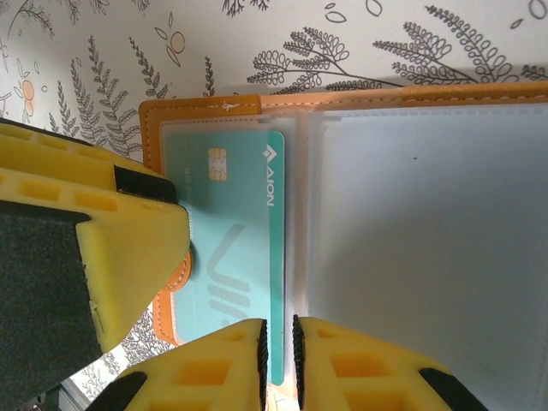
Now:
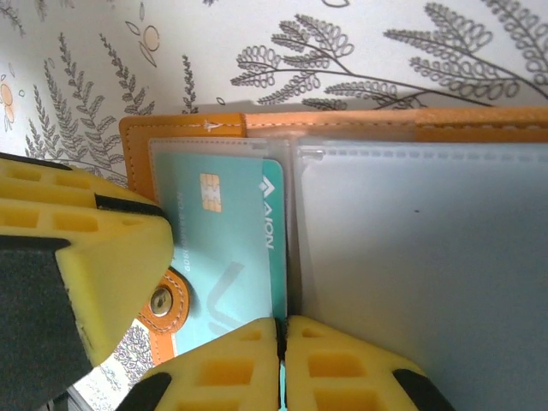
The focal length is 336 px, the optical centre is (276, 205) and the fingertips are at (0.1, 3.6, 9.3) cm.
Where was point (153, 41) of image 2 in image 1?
[179, 45]
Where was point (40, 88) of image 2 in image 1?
[64, 84]
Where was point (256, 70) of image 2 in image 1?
[269, 70]
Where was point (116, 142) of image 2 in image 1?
[135, 132]
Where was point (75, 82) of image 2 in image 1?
[101, 79]
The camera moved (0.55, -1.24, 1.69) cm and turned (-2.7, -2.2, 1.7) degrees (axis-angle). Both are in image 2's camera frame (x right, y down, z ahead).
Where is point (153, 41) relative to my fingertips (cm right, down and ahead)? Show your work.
In image 1: (179, 45)
Lens distortion: small
With the camera's turn undone = (179, 45) rotated by (2.7, 2.2, -1.7) degrees = (186, 30)
Shift in x = 186 − 153 = 33 px
Pixels from centre = 186 − 276 = -90 px
Depth = (focal length × move right − pixels from centre × move ahead) ÷ shift = (336 × 0.55 − (-90) × 1.69) ÷ 33 = (184.8 − (-152.1)) ÷ 33 = 336.9 ÷ 33 = 10.2 cm
Right of the camera = (x − centre x) × depth ÷ focal length = (153 − 276) × 10.2 ÷ 336 = -3.7 cm
Down from the camera = (y − centre y) × depth ÷ focal length = (41 − 205) × 10.2 ÷ 336 = -5.0 cm
Offset = (right, down, depth) − fingertips = (-3.7, -5.0, 10.2) − (0.1, 3.6, 9.3) = (-3.8, -8.6, 0.9) cm
Between the fingers? no
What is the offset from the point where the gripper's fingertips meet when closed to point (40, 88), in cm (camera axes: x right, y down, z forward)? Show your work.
In image 1: (64, 84)
Lens distortion: small
With the camera's turn undone = (64, 84) rotated by (2.7, 2.2, -1.7) degrees = (74, 75)
Shift in x = 74 − 40 = 34 px
Pixels from centre = 74 − 276 = -202 px
Depth = (focal length × move right − pixels from centre × move ahead) ÷ shift = (336 × 0.55 − (-202) × 1.69) ÷ 34 = (184.8 − (-341.38)) ÷ 34 = 526.18 ÷ 34 = 15.5 cm
Right of the camera ≈ -11.1 cm
Down from the camera ≈ -5.5 cm
Offset = (right, down, depth) − fingertips = (-11.1, -5.5, 15.5) − (0.1, 3.6, 9.3) = (-11.2, -9.1, 6.2) cm
Between the fingers? no
